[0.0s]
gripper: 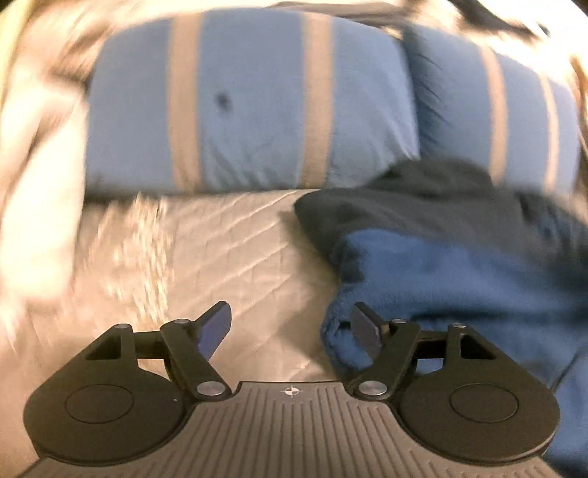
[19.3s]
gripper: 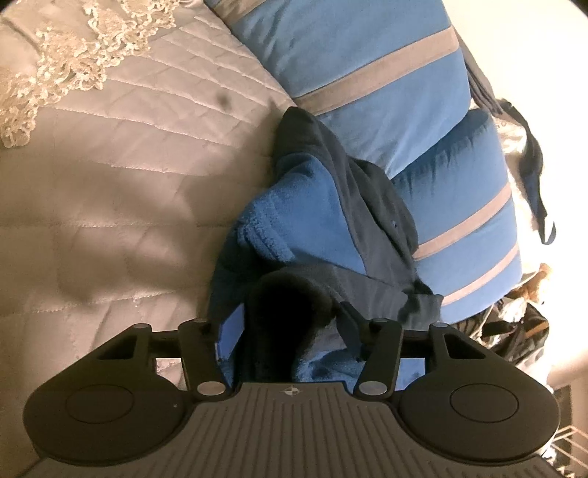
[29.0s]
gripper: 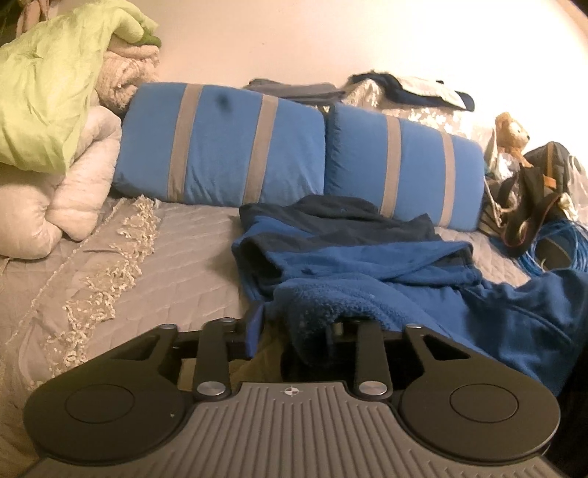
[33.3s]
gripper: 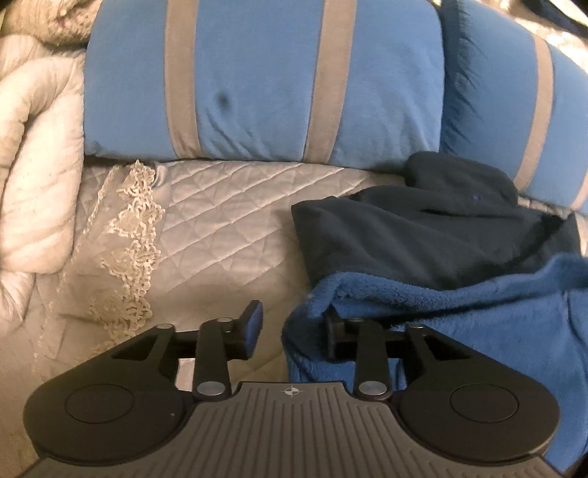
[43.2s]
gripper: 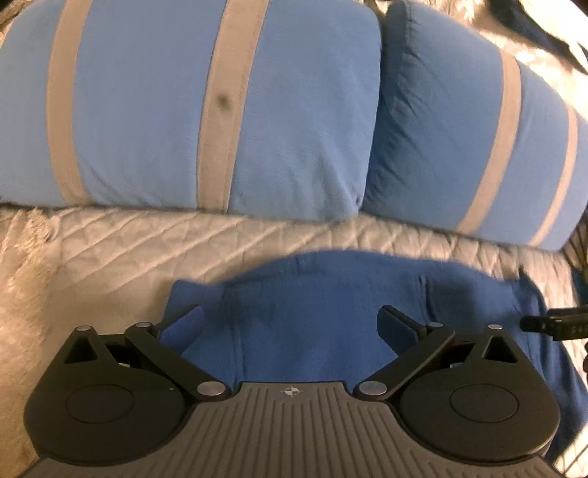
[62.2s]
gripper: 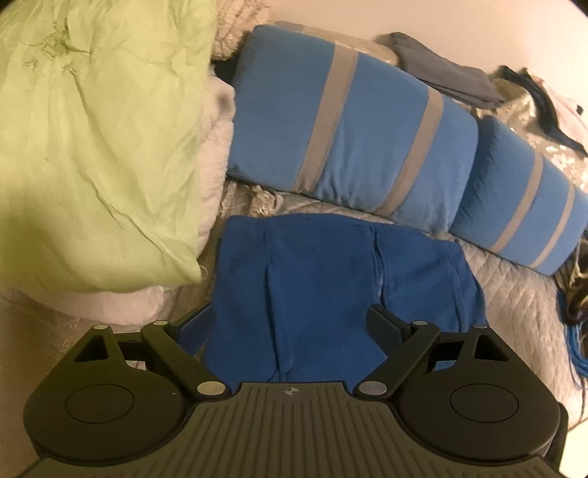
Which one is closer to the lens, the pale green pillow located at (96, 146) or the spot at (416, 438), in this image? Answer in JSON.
{"answer": "spot at (416, 438)"}
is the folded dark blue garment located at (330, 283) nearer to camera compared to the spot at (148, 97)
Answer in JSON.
{"answer": false}
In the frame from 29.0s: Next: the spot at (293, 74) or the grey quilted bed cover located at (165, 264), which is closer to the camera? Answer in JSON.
{"answer": "grey quilted bed cover located at (165, 264)"}
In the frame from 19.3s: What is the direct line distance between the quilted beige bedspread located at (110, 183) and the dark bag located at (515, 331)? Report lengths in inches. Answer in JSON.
{"answer_in": 40}
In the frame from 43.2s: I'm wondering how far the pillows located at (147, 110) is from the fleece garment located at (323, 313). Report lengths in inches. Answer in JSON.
{"answer_in": 10}
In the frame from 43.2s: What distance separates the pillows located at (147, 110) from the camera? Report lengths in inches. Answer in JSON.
{"answer_in": 9}
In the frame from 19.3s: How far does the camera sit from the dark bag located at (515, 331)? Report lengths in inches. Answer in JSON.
{"answer_in": 24}
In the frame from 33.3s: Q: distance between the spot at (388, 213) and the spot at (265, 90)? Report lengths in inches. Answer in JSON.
{"answer_in": 8}
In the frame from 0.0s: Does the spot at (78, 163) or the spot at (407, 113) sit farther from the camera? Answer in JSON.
{"answer": "spot at (407, 113)"}
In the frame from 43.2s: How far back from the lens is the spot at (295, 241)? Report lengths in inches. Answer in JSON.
{"answer_in": 14}
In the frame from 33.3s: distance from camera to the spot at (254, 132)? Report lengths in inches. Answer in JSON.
{"answer_in": 12}
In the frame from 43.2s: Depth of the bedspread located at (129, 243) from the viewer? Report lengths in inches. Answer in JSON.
{"answer_in": 11}
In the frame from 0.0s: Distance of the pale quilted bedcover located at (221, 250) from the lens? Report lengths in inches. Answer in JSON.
{"answer_in": 12}
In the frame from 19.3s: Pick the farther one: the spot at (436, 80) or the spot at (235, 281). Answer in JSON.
{"answer": "spot at (436, 80)"}
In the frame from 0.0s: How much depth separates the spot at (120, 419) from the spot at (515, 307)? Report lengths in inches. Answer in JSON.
{"answer_in": 6}
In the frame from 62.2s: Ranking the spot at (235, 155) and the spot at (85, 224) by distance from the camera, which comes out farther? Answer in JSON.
{"answer": "spot at (235, 155)"}
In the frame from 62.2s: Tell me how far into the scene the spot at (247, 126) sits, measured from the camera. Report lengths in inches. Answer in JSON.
{"answer_in": 16}
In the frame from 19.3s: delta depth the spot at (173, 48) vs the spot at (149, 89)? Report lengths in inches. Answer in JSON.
{"answer_in": 1}
